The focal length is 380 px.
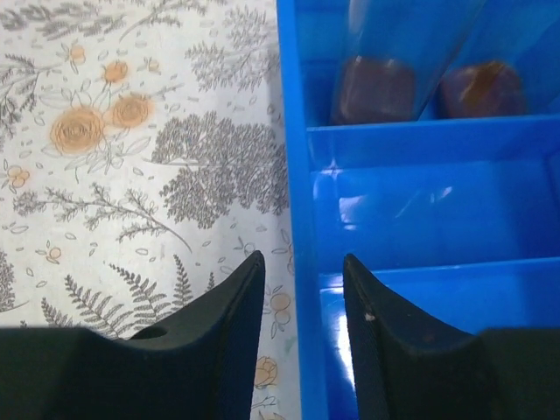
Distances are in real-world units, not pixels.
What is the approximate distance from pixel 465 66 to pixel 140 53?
25.0 cm

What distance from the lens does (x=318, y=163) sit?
0.252m

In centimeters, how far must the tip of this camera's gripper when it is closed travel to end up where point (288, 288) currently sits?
10.3

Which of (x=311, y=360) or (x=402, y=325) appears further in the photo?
(x=311, y=360)

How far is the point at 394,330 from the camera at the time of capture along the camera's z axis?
0.074m

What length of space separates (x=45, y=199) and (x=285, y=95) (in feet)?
0.638

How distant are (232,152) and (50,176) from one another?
13.1cm

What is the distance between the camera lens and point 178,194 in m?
0.272

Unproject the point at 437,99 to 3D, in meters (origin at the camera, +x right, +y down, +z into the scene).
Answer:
(0.119, -0.083, 0.274)

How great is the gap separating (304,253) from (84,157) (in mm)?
203

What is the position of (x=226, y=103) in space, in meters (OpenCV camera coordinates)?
(-0.040, -0.081, 0.292)

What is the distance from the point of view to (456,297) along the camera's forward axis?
0.233 metres

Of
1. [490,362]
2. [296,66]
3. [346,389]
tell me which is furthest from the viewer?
[346,389]

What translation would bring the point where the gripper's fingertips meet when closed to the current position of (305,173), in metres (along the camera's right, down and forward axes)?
(0.002, -0.037, 0.028)

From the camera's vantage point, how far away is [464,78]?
25.1 centimetres

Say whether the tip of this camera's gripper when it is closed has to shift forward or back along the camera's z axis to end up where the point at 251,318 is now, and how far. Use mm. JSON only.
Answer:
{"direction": "back", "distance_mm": 38}

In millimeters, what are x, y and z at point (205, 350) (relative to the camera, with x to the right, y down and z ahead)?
(-13, 24, 65)

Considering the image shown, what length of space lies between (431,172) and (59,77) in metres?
0.294

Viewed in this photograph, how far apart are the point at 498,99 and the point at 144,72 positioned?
26.4 centimetres

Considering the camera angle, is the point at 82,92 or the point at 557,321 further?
the point at 82,92

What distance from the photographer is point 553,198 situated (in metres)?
0.247

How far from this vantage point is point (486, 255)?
24.0 centimetres

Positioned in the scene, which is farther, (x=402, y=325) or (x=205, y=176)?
(x=205, y=176)

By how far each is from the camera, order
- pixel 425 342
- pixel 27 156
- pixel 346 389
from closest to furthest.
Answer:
pixel 425 342 < pixel 346 389 < pixel 27 156

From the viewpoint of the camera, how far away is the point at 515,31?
0.244 meters

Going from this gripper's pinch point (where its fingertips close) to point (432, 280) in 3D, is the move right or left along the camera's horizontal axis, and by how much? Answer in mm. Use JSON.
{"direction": "right", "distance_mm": 87}

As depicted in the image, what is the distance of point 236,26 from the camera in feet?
1.029
